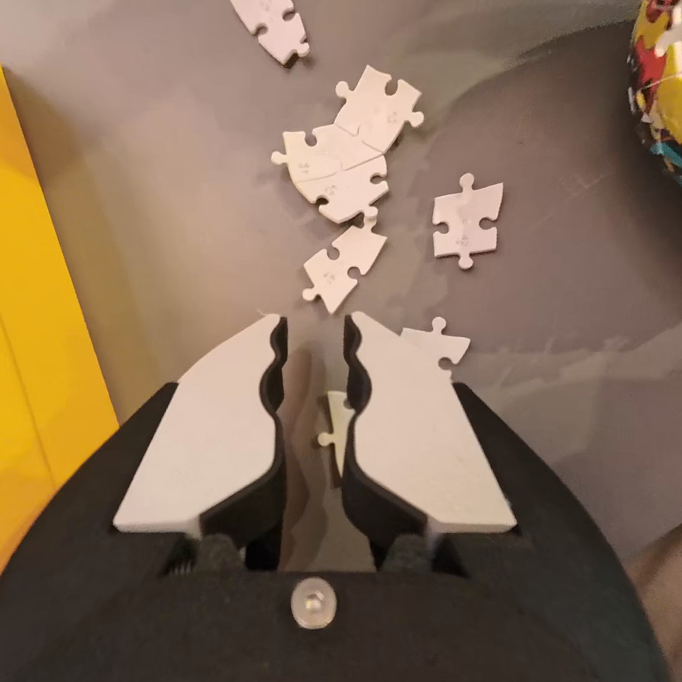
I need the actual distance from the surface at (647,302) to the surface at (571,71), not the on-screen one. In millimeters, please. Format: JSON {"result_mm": 103}
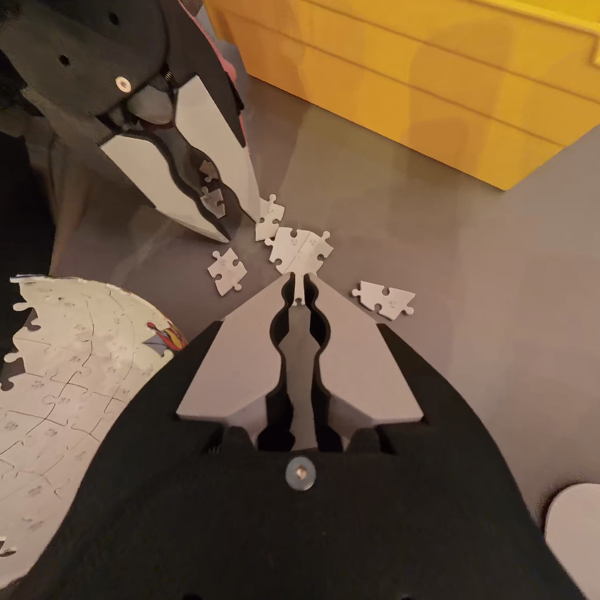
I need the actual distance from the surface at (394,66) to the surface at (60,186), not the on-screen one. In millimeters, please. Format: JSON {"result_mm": 314}
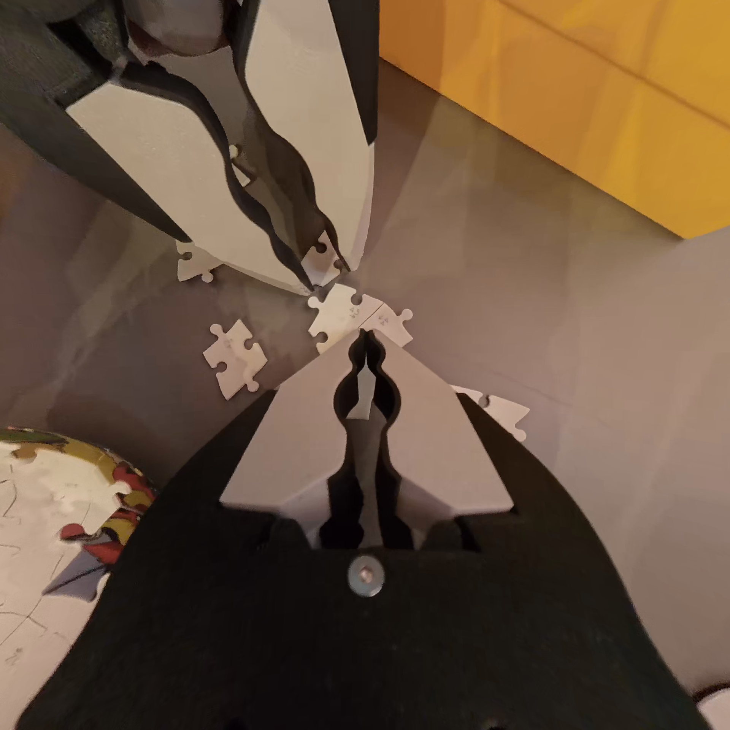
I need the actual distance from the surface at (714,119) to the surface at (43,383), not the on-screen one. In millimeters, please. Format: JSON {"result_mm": 308}
